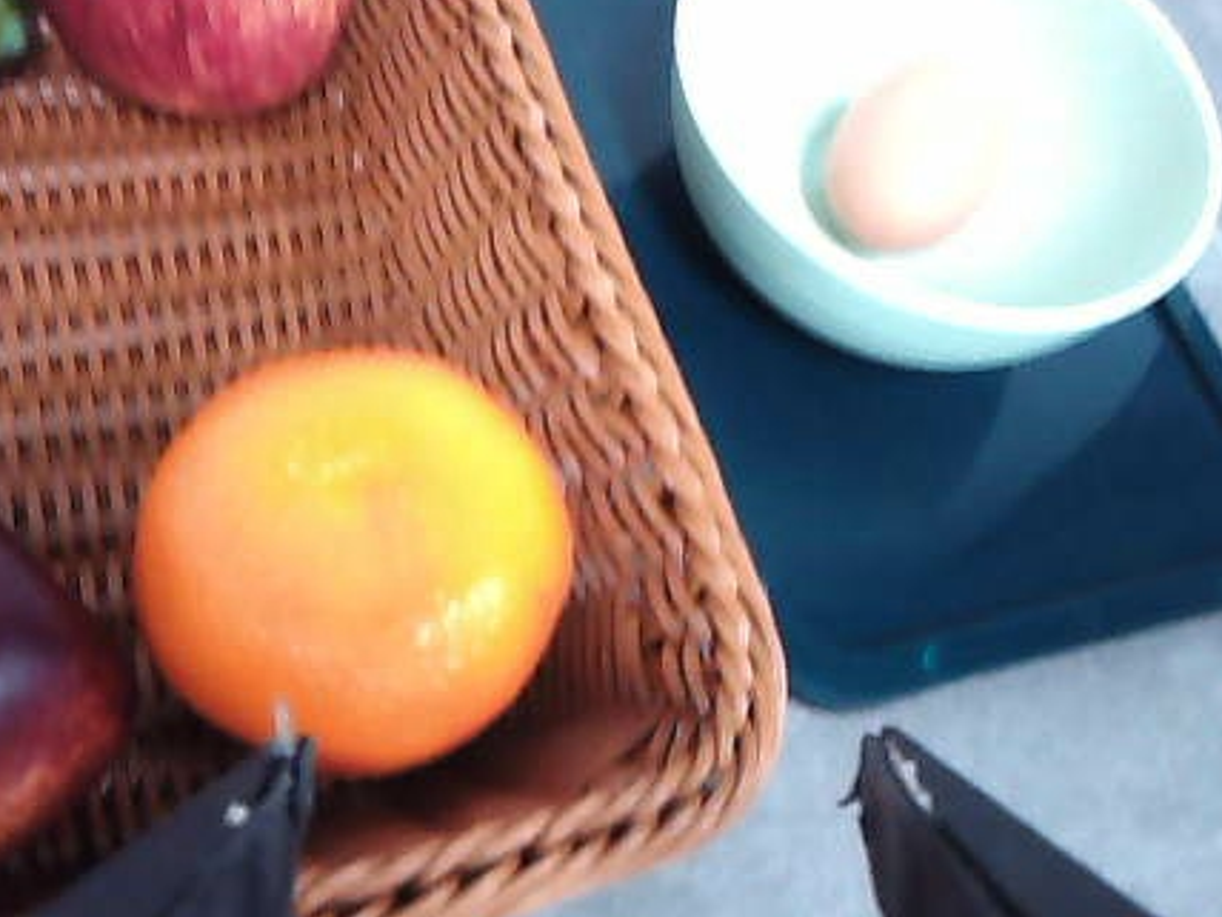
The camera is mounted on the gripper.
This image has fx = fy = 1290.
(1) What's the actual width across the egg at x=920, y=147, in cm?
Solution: 5.6
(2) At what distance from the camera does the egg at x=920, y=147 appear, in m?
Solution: 0.357
